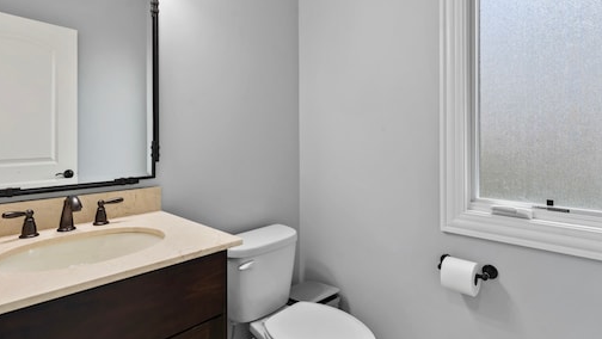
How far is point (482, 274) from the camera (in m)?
1.433
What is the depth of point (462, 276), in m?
1.432
